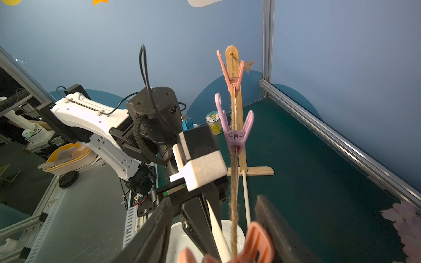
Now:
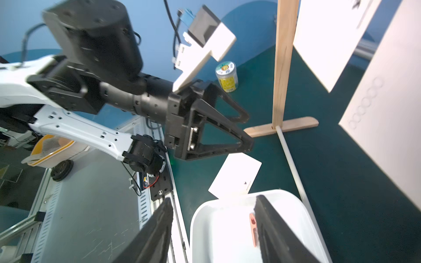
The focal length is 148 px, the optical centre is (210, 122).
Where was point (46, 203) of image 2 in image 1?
[49, 206]
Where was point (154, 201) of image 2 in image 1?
[139, 217]
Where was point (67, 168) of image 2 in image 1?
[73, 178]
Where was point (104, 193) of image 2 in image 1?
[100, 204]
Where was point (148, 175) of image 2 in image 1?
[138, 194]
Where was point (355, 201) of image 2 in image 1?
hidden
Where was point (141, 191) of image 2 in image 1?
[129, 207]
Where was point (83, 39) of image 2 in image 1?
moved
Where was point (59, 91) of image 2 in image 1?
moved
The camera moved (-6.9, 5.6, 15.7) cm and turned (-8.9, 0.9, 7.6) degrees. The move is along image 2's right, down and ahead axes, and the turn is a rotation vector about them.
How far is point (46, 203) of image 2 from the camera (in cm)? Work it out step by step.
Match in image 1: (49, 206)
Lens distortion: small, but non-square pixels can throw off triangulation
Estimated depth: about 58.7 cm
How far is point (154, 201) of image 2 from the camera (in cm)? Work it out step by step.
Match in image 1: (139, 217)
Lens distortion: small, but non-square pixels can throw off triangulation
Estimated depth: about 46.0 cm
